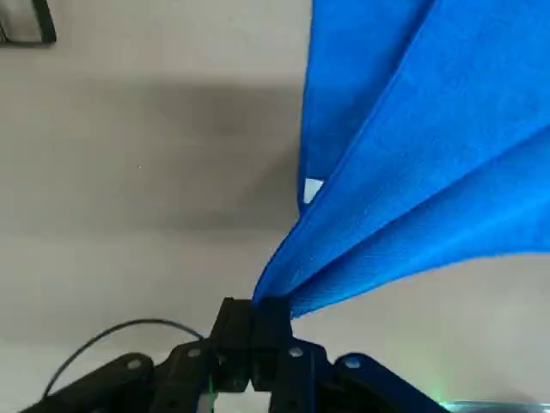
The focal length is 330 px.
(1) How do the spot at (316, 180) and the spot at (186, 332) compare, which is closer to the camera?
1) the spot at (186, 332) 2) the spot at (316, 180)
Solution: 2
(2) Depth to the spot at (477, 20), please.
1) 40.8 centimeters 2) 21.3 centimeters
Solution: 2
(3) distance from the spot at (186, 332) to the spot at (161, 347)?
1) 5.7 centimeters 2) 3.9 centimeters 3) 8.2 centimeters
Solution: 2
(4) Need the farther of the spot at (161, 347) and the spot at (231, 322) from the camera.
1) the spot at (161, 347) 2) the spot at (231, 322)
Solution: 1
(5) What depth would a depth sensor at the camera report for the spot at (76, 306)?
1) 52.3 centimeters 2) 125.3 centimeters 3) 81.0 centimeters 4) 33.8 centimeters
Solution: 4
